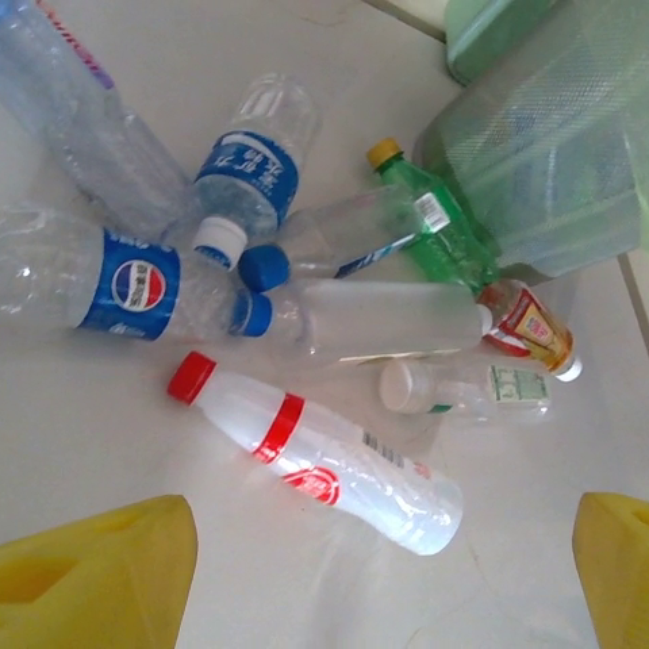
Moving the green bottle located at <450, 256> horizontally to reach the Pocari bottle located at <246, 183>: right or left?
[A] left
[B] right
A
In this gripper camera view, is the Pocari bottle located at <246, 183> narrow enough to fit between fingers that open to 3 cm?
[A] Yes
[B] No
B
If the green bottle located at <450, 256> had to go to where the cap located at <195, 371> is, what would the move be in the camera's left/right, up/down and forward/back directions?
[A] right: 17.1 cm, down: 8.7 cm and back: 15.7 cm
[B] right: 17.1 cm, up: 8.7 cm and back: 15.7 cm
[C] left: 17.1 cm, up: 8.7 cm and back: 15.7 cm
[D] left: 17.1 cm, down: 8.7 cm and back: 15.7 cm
D
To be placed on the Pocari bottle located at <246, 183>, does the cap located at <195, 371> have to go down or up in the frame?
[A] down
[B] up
B
